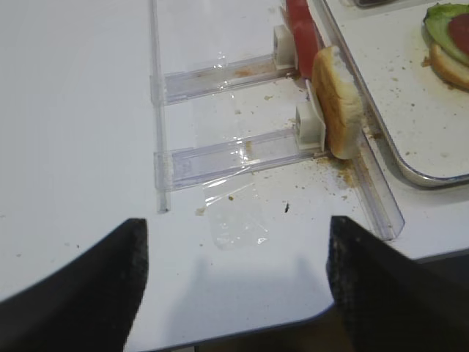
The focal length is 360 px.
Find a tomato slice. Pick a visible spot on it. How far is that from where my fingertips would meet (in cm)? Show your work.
Where the fingertips would meet: pixel (238, 241), depth ≈ 12.1 cm
Tomato slice: pixel (308, 43), depth ≈ 31.5 cm
Ahead = object depth - fingertip depth = 31.5 - 12.1 = 19.4 cm
Right of the fingertips ≈ 6.3 cm
Down from the fingertips ≈ -12.9 cm
Straight-line distance = √(ahead² + right² + down²) = √(19.4² + 6.3² + (-12.9)²) = 24.1 cm
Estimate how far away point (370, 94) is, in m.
0.32
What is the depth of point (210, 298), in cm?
26.4
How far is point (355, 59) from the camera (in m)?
0.37
